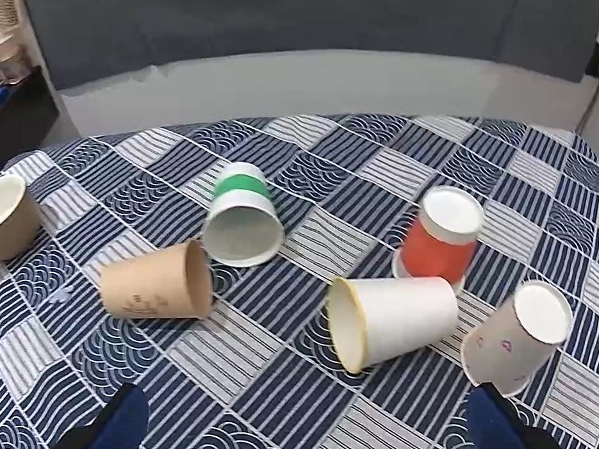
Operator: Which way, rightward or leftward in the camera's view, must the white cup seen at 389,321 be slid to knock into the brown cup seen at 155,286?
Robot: leftward
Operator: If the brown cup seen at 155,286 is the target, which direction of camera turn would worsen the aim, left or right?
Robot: right
